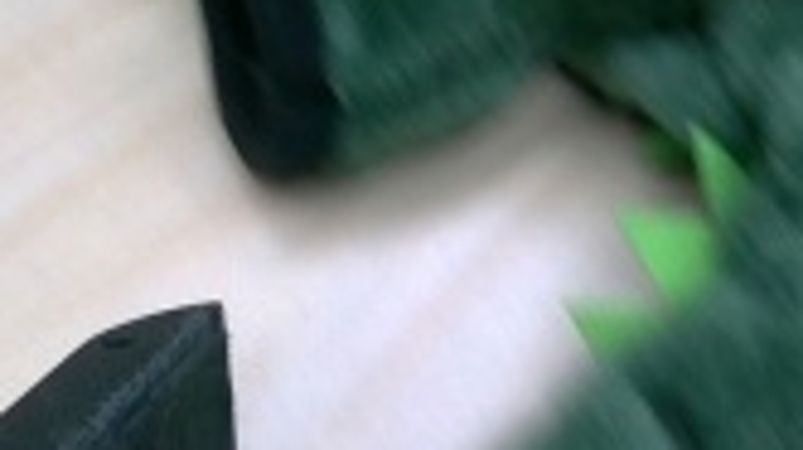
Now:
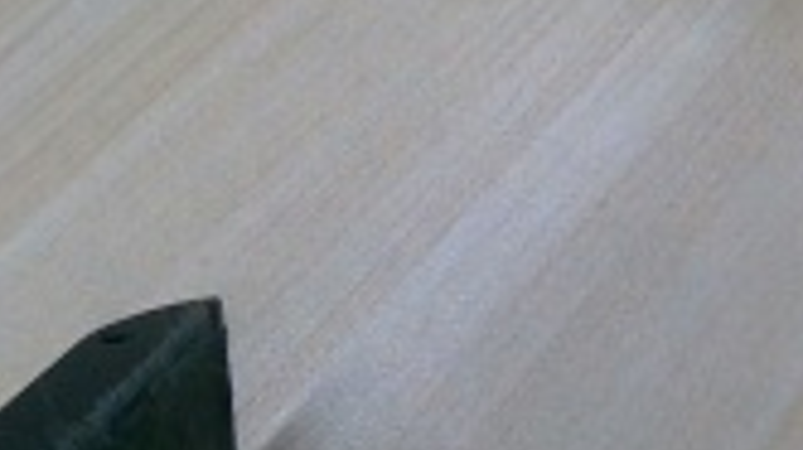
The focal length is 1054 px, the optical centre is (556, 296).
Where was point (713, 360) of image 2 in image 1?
out of view
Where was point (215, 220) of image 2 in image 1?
out of view
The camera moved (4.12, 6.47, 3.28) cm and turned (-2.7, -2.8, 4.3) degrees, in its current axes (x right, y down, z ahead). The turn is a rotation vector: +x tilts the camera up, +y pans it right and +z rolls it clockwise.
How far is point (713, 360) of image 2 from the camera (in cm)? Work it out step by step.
In image 1: out of view, so can't triangulate
Depth by eye ≈ 11.1 cm
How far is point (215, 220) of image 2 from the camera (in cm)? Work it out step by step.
In image 1: out of view, so can't triangulate
Depth by eye ≈ 11.9 cm
